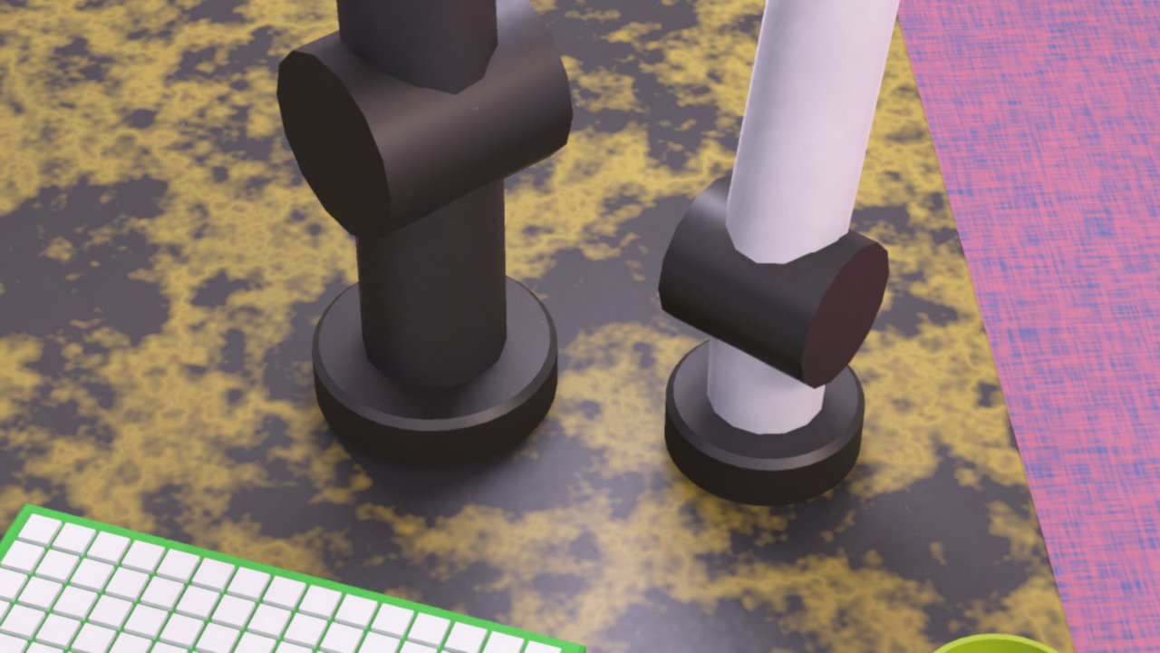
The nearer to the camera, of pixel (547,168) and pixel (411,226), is pixel (411,226).
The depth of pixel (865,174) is one hundred fifty-seven centimetres.
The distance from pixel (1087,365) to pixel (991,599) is one hundred four centimetres.
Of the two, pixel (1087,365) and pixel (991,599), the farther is pixel (1087,365).
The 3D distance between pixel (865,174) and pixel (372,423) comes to thirty-six centimetres.
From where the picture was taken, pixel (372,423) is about one hundred thirty-eight centimetres away.
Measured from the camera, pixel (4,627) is one hundred thirty centimetres away.
